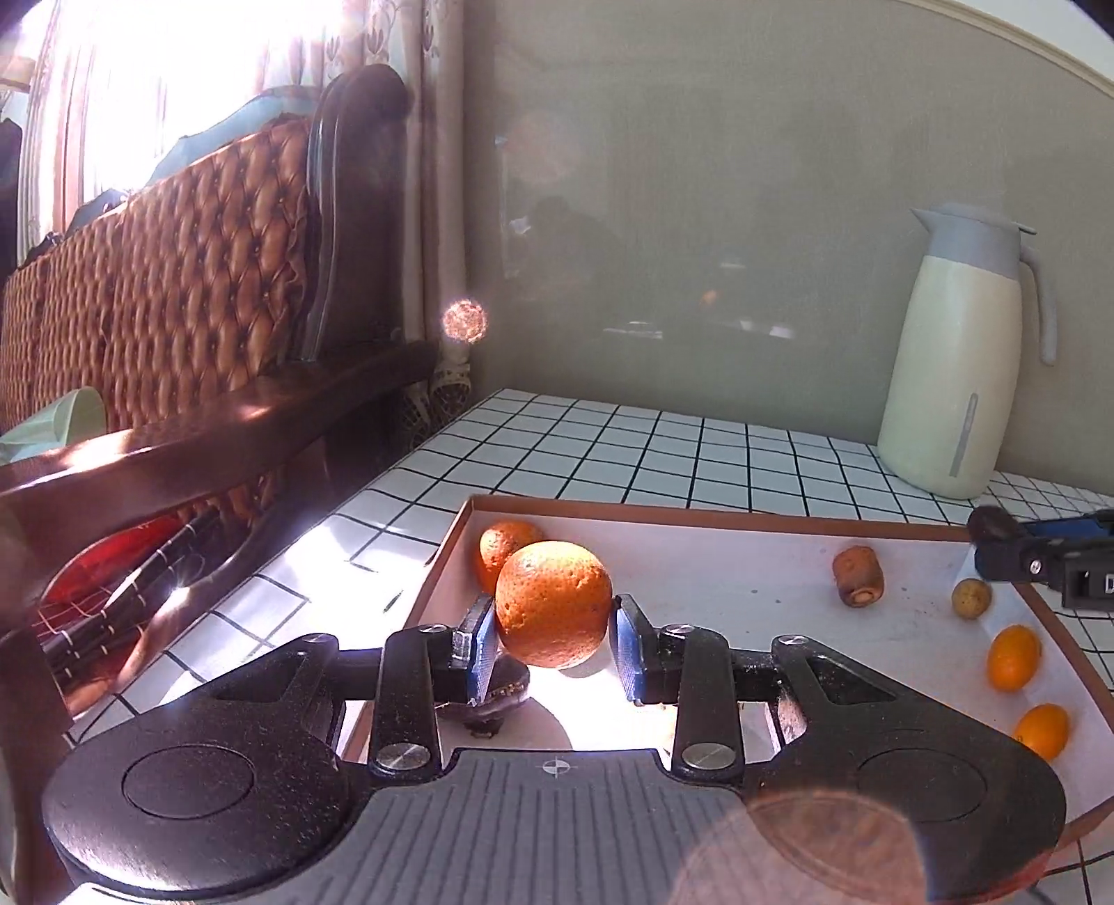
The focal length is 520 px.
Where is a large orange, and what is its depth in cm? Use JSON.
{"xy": [553, 602], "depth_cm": 13.5}
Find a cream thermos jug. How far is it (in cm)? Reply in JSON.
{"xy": [968, 355], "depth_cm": 33.9}
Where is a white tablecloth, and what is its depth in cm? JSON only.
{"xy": [626, 453], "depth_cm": 46.1}
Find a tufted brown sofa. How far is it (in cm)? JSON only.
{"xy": [161, 293], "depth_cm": 50.9}
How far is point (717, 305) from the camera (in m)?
0.532
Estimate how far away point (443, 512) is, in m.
0.361
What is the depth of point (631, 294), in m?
0.559
